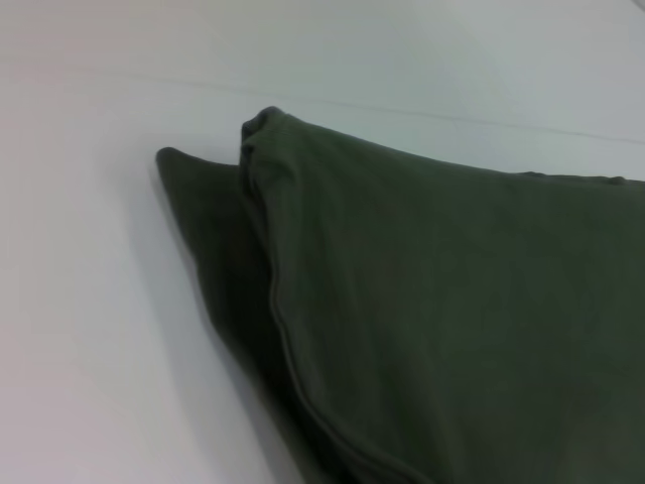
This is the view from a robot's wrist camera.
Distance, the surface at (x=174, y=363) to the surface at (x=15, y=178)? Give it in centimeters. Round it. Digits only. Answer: 11
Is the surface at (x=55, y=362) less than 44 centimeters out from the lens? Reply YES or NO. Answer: YES
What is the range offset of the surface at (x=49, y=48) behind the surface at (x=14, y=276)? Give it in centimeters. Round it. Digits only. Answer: 10
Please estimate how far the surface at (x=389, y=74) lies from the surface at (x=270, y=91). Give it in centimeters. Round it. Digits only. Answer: 12
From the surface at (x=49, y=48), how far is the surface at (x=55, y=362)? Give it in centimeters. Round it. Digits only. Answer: 19
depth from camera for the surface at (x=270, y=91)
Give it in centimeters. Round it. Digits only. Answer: 39
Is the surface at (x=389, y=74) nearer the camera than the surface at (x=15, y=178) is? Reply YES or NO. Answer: NO
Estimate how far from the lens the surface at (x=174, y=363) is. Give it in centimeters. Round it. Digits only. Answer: 23
